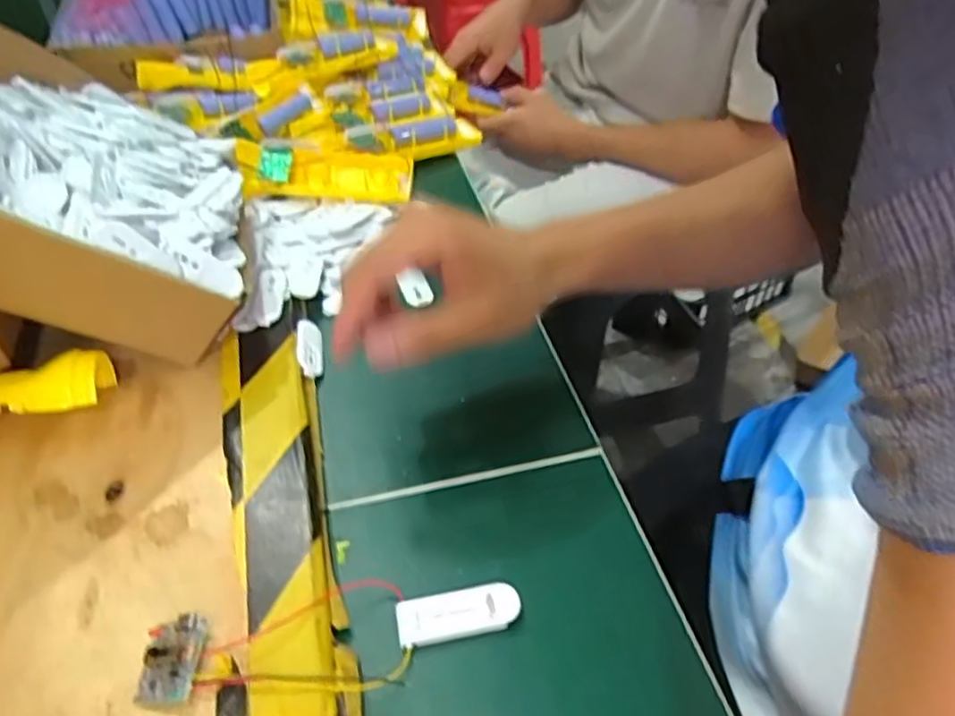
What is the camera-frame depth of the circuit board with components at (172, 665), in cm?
30.1
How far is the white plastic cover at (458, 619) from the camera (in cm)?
33.1
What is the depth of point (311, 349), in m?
0.454
